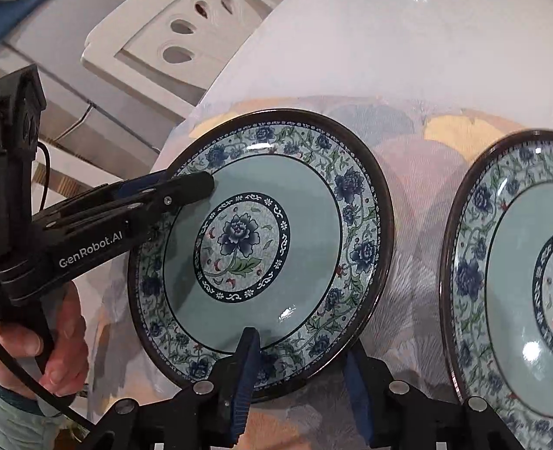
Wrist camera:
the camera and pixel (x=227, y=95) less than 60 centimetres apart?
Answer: yes
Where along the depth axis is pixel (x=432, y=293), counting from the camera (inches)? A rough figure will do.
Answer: Roughly 4 inches.
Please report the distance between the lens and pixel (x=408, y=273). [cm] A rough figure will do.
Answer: 11 centimetres.
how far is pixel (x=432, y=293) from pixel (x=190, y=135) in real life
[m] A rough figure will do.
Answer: roughly 0.22 metres
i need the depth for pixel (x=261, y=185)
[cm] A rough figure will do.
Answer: Maybe 16 centimetres.
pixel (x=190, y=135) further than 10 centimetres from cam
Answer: yes
